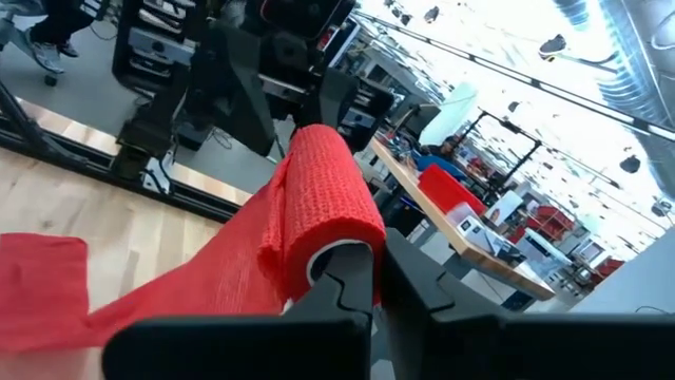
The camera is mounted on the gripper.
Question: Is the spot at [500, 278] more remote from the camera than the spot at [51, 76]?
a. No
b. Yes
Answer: a

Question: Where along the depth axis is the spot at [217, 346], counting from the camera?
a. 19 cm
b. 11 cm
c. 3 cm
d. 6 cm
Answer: c

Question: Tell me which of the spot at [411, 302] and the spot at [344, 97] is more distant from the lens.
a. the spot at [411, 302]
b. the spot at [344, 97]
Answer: b

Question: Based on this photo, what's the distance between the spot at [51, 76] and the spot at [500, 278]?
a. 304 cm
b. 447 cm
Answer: a

